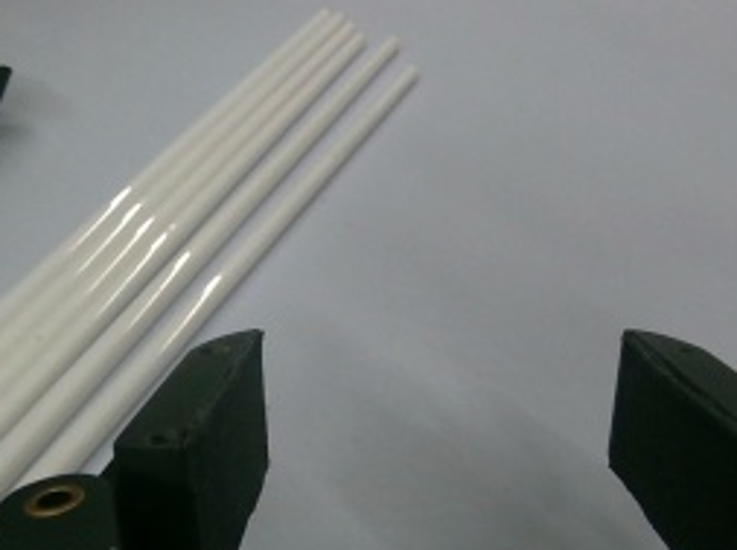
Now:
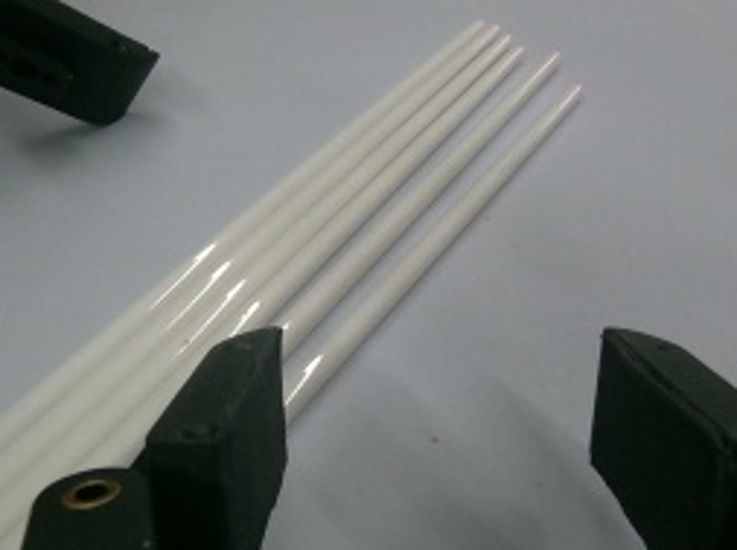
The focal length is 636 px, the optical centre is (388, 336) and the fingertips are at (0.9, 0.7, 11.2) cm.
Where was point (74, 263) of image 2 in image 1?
out of view
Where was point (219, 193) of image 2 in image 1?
[81, 192]
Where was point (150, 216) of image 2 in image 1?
[15, 220]
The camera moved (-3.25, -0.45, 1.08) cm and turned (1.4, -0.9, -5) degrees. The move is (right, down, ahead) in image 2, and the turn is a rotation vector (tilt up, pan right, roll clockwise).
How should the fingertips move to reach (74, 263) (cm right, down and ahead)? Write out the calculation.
Same point in image 1: out of view, so can't triangulate
Depth ≈ 14.5 cm
Right of the camera = (x − centre x) × depth ÷ focal length = (74 − 388) × 14.5 ÷ 636 = -7.2 cm
Down from the camera = (y − centre y) × depth ÷ focal length = (263 − 336) × 14.5 ÷ 636 = -1.7 cm
From the fingertips = (right, down, depth) − fingertips = (-7.2, -1.7, 14.5) − (0.9, 0.7, 11.2) = (-8.1, -2.4, 3.3) cm
Between the fingers? no
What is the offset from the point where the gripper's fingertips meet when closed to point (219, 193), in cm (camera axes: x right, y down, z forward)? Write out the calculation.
Same point in image 1: (81, 192)
Lens distortion: small
Corrected for the turn = (81, 192) rotated by (-1.4, 0.9, 5) degrees = (108, 184)
Shift in x = 108 − 219 = -111 px
Pixels from centre = 108 − 388 = -280 px
Depth = (focal length × move right − pixels from centre × move ahead) ÷ shift = (636 × (-3.25) − (-280) × 1.08) ÷ (-111) = (-2067 − (-302.4)) ÷ (-111) = -1764.6 ÷ (-111) = 15.9 cm
Right of the camera = (x − centre x) × depth ÷ focal length = (219 − 388) × 15.9 ÷ 636 = -4.2 cm
Down from the camera = (y − centre y) × depth ÷ focal length = (193 − 336) × 15.9 ÷ 636 = -3.6 cm
From the fingertips = (right, down, depth) − fingertips = (-4.2, -3.6, 15.9) − (0.9, 0.7, 11.2) = (-5.1, -4.3, 4.7) cm
Between the fingers? no
